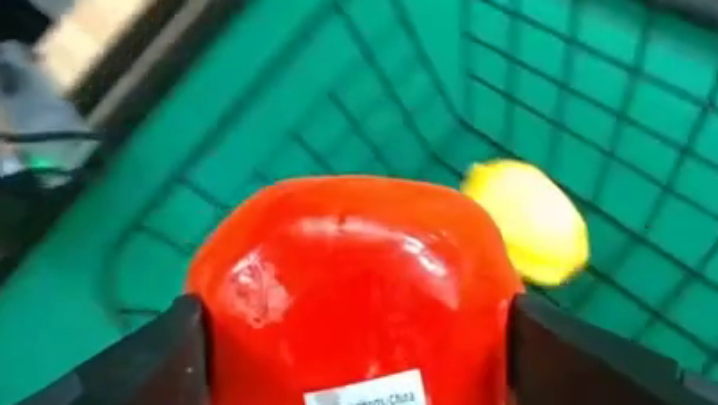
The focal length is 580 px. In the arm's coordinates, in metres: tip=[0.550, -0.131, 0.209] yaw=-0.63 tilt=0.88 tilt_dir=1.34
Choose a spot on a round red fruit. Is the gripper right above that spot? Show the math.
Round red fruit: at (346, 354)
Where the gripper would land: (363, 322)
Error right in the picture ≈ 0.001 m
Error up in the picture ≈ -0.008 m
Picture right, in the arm's axes = (cos(yaw), sin(yaw)) = (cos(-0.63), sin(-0.63)) = (0.808, -0.589)
Picture up, in the arm's axes = (-sin(yaw), cos(yaw)) = (0.589, 0.808)
Move = error right × picture right + error up × picture up = 0.001 × (0.808, -0.589) + (-0.008) × (0.589, 0.808) = (-0.004, -0.007) m
Goal = tip + move = (0.550, -0.131) + (-0.004, -0.007) = (0.546, -0.138) m
Distance to move = √((-0.004)² + (-0.007)²) = 0.008 m
Lined up (within 0.02 m)? 0.008 < 0.02, so yes
